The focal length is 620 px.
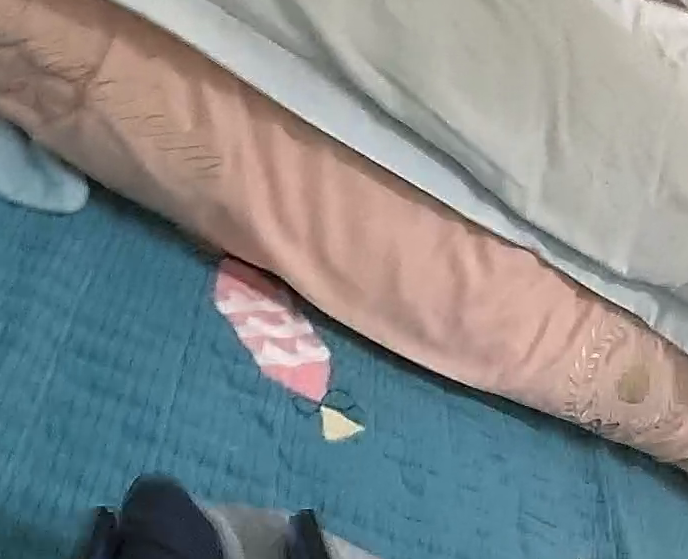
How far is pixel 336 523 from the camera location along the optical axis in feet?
1.045

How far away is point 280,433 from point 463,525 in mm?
141

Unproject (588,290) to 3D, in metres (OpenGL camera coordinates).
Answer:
(0.185, -0.003, -0.437)

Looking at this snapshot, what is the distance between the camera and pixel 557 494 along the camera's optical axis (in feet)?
1.487

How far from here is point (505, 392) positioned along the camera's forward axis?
0.449m

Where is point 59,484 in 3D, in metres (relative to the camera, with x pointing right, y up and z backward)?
(-0.125, -0.090, -0.241)

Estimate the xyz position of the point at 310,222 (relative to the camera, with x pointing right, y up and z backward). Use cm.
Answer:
(-2.0, 3.4, -37.1)

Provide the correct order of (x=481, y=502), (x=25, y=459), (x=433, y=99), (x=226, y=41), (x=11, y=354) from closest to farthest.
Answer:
(x=25, y=459)
(x=11, y=354)
(x=226, y=41)
(x=433, y=99)
(x=481, y=502)

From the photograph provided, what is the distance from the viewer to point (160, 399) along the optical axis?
30.5cm

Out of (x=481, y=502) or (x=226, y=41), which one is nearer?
(x=226, y=41)

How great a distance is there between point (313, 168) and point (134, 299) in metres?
0.129

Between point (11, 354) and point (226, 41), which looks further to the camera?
point (226, 41)

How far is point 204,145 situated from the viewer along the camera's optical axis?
0.336 m

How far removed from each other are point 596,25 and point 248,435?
393 mm

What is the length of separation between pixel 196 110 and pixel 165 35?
0.152 ft

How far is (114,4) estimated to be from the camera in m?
0.290

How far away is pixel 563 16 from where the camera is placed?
40.3cm

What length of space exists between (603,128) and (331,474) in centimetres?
29.7

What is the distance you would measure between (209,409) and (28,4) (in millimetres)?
244

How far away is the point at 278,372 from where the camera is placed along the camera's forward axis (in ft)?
1.202

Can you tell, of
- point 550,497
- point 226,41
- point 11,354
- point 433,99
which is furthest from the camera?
point 550,497

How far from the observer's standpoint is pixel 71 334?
0.298 meters
